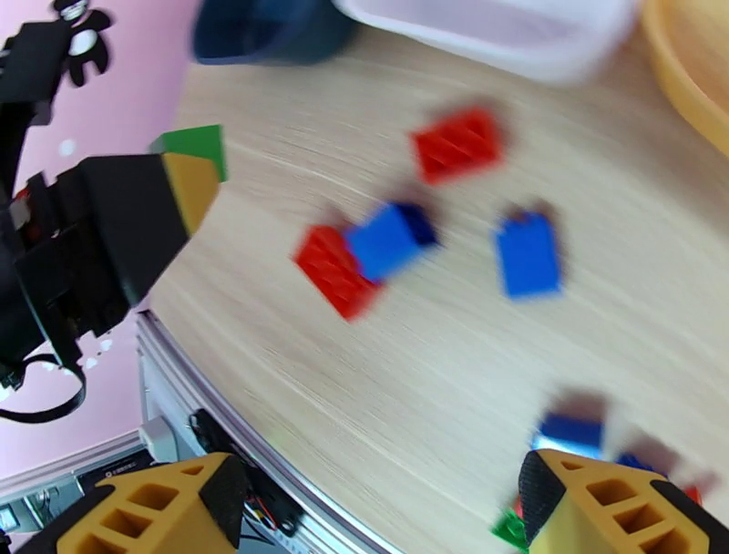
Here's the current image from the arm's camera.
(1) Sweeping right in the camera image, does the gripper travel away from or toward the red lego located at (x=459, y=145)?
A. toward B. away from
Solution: A.
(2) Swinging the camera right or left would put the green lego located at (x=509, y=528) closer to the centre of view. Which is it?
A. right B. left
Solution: A.
